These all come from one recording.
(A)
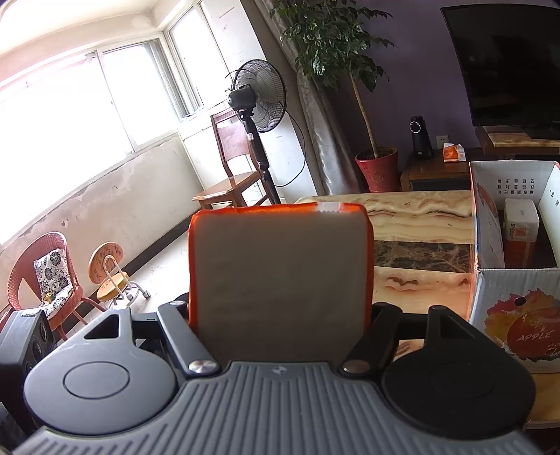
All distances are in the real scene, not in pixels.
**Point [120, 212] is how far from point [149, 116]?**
1.07 m

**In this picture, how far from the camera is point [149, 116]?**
2.34 m

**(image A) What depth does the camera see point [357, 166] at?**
1.61 m

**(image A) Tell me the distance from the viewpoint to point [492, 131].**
0.99 m

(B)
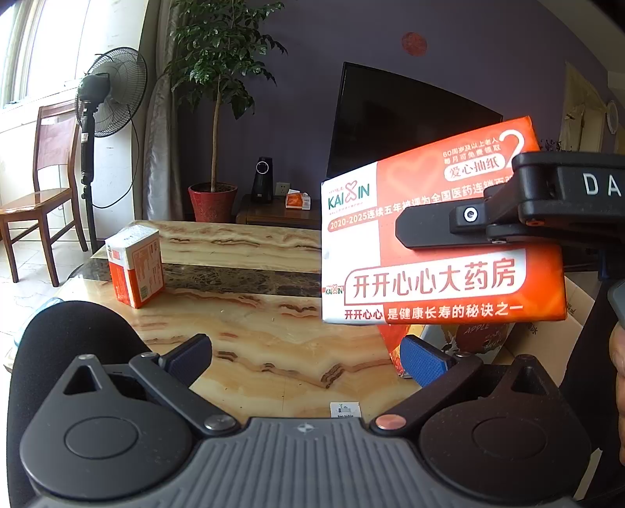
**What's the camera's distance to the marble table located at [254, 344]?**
0.47 m

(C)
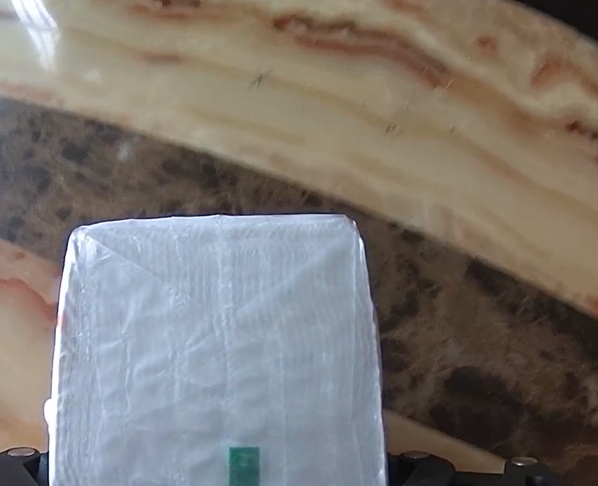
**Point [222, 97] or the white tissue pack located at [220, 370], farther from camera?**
point [222, 97]

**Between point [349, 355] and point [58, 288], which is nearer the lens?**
point [349, 355]

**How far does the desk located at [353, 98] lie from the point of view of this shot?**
0.32 m

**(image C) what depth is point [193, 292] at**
0.11 m

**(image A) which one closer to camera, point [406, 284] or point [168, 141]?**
point [406, 284]

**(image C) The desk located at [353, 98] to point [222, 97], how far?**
0.09 m

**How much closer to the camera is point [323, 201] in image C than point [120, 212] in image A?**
1.87 m

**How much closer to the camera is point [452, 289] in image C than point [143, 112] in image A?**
2.02 m

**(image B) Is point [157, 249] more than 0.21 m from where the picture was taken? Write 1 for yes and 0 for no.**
1

